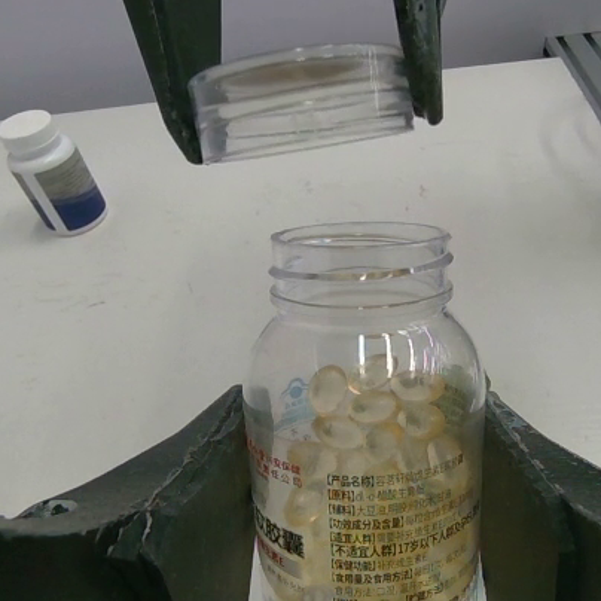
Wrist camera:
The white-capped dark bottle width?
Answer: 50 mm
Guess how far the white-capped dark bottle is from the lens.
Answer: 425 mm
